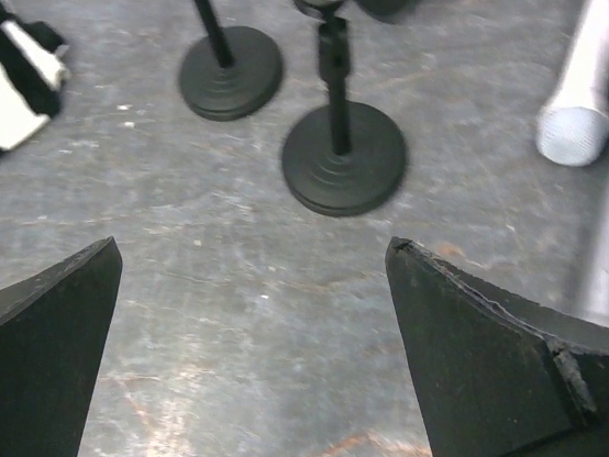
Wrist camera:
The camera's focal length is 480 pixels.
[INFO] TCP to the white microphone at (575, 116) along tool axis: 193 mm
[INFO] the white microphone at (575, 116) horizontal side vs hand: Right
